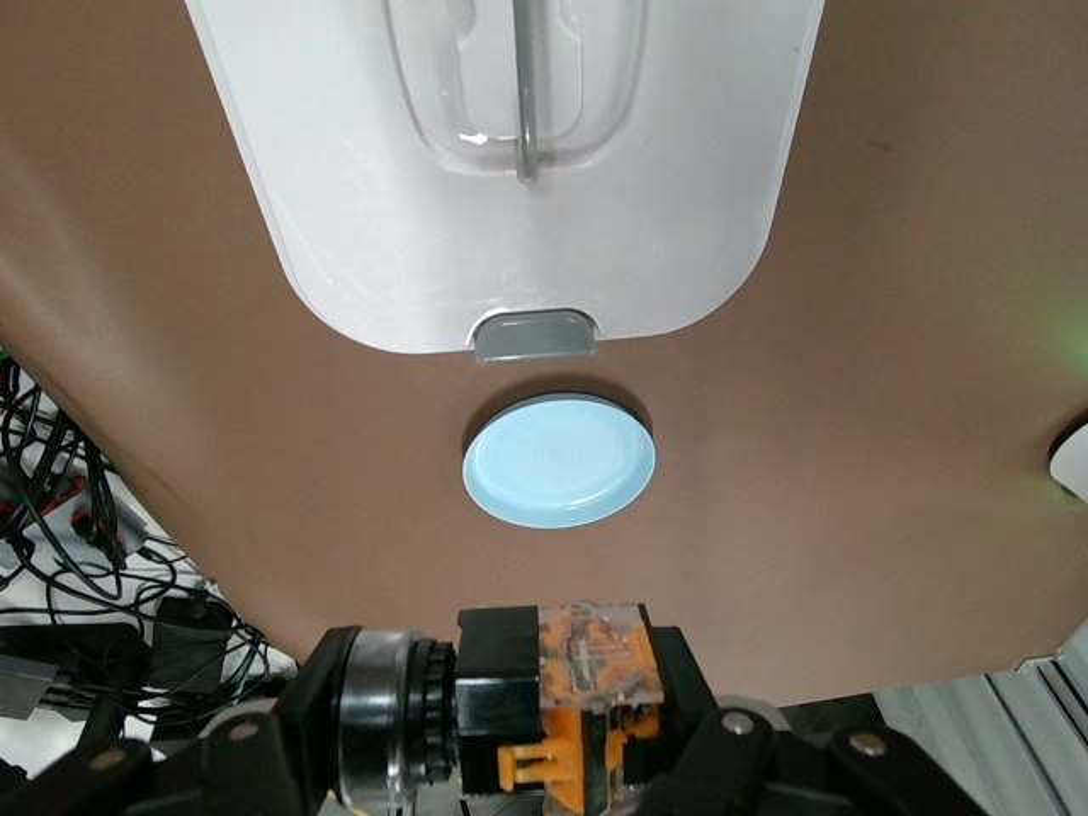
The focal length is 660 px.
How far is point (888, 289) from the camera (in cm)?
55.0
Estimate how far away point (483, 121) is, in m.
0.27
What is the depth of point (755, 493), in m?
0.74
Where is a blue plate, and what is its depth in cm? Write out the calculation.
Pixel: (561, 459)
Edges: (464, 461), (653, 461)
Size in pixels = 653 - 464 = 189 px
True size ≈ 18.4 cm
Depth = focal length × true size / size in pixels = 660 × 18.4 / 189 = 64.3 cm
